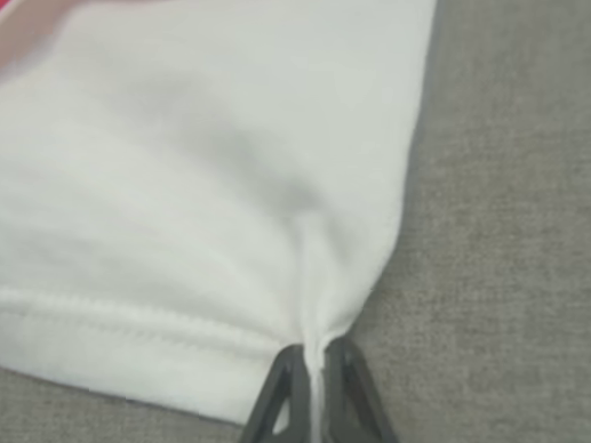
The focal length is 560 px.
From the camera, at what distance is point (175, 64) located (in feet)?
0.407

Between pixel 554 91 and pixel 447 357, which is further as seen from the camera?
pixel 554 91

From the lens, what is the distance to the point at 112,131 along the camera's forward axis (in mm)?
125

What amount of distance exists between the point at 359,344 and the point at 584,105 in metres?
0.062

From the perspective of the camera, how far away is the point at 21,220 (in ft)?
0.379

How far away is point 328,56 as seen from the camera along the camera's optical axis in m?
0.122

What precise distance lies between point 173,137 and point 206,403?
0.181ft

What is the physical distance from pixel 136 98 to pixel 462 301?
0.261 feet

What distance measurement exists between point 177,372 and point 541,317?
6.5cm

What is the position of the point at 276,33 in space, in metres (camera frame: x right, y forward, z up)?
(-0.004, 0.126, 0.039)

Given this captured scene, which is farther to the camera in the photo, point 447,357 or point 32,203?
point 32,203

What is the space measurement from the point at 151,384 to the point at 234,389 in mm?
17

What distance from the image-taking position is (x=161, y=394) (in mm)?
102

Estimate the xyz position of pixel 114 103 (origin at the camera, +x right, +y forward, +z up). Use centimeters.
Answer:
(-3.9, 12.7, 2.5)

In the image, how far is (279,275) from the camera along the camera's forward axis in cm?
10.5

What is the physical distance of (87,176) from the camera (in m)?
0.119

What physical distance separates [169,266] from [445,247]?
2.02 inches

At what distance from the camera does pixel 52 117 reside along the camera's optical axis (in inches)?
5.07

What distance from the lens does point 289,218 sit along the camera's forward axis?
0.358 ft

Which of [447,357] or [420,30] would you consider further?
[420,30]

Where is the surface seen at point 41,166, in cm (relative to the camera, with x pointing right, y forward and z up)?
(-5.3, 12.2, 1.1)
